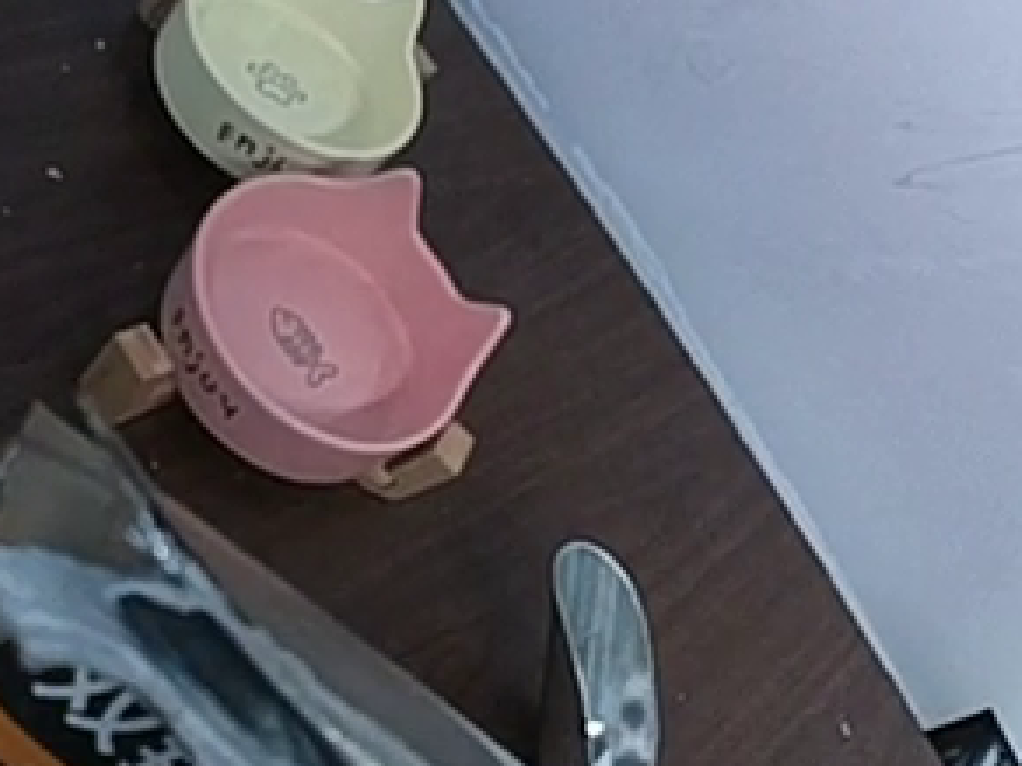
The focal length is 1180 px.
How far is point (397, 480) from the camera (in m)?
0.491
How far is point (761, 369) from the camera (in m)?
0.728
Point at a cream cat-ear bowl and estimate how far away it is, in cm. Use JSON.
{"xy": [285, 71], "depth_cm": 56.9}
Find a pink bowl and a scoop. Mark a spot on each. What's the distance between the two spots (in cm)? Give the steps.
Pink bowl: pixel (327, 344), depth ≈ 49.8 cm
Scoop: pixel (596, 701), depth ≈ 44.1 cm
Gap across the image ≈ 17.6 cm
Depth gap = 49.8 - 44.1 = 5.7 cm
Straight-line distance = √(gap across the image² + depth gap²) = √(17.6² + 5.7²) = 18.5 cm
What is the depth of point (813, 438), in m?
0.715
